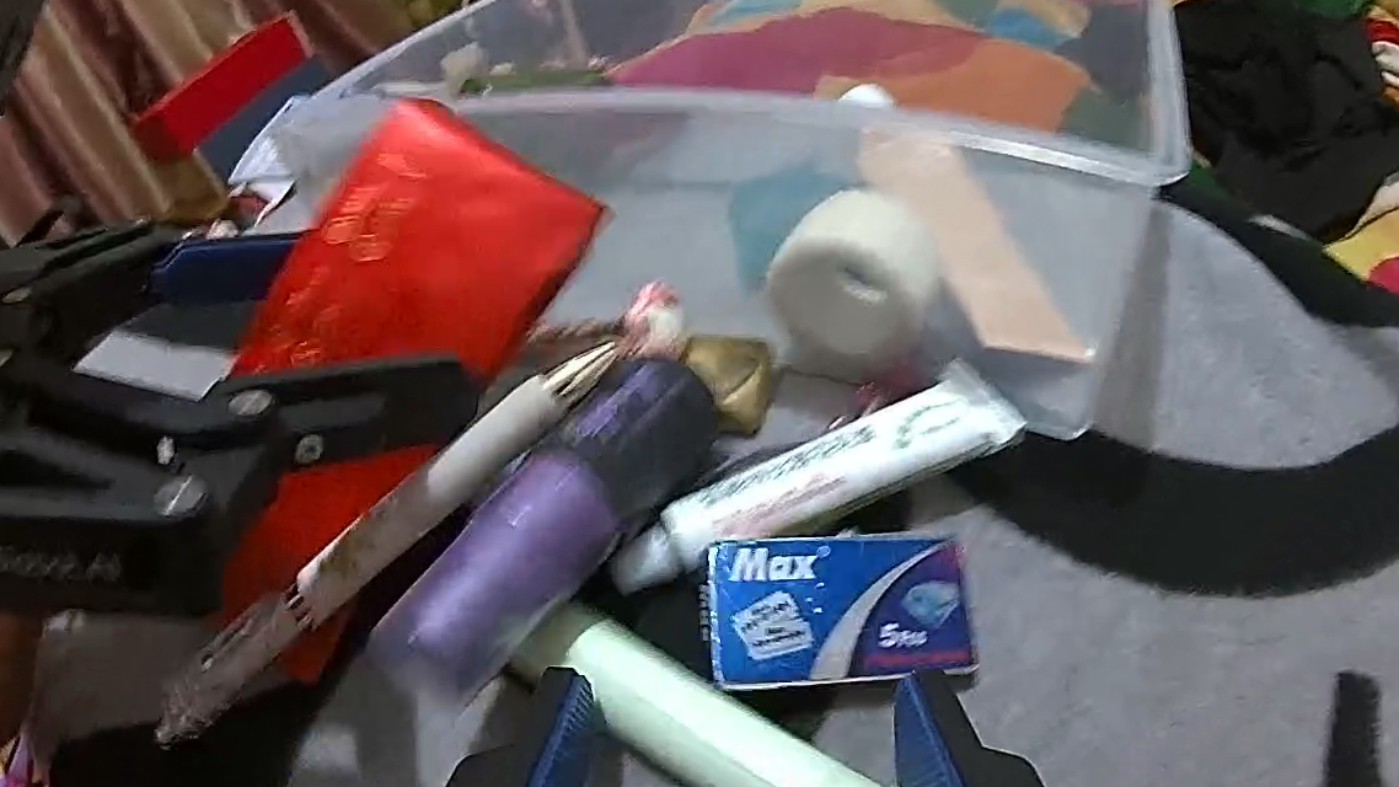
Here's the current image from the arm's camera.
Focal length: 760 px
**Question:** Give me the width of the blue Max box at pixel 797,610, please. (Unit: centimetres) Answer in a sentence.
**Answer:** The blue Max box at pixel 797,610 is roughly 2.7 centimetres across.

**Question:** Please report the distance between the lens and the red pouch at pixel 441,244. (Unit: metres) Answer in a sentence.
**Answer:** From the lens, the red pouch at pixel 441,244 is about 0.139 metres away.

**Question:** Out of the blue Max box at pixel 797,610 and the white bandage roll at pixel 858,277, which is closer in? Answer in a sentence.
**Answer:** Of the blue Max box at pixel 797,610 and the white bandage roll at pixel 858,277, the shallower in depth is the blue Max box.

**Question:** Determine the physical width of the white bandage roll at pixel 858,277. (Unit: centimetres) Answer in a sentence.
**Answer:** For the white bandage roll at pixel 858,277, the width is 3.6 centimetres.

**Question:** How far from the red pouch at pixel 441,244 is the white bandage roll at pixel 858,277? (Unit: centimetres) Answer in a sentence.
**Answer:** The straight-line distance between the white bandage roll at pixel 858,277 and the red pouch at pixel 441,244 is 8.8 centimetres.

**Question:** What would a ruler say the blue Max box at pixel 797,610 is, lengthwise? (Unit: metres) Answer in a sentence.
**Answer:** The longest visible dimension of the blue Max box at pixel 797,610 is 0.049 metres.

